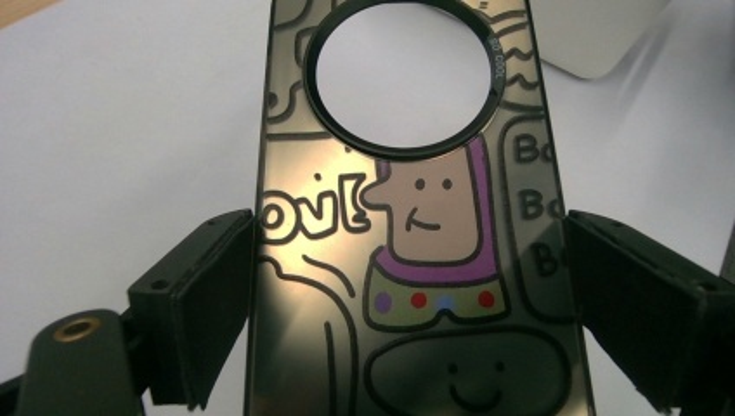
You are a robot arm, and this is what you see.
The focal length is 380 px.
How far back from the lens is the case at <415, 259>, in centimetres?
It's 8.0 cm away.
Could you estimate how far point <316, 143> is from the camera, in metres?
Approximately 0.088 m.
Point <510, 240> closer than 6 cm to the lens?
No
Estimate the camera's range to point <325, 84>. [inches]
Depth: 10.8 in.
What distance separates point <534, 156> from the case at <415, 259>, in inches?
It's about 1.5 in.
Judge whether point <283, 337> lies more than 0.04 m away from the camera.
Yes
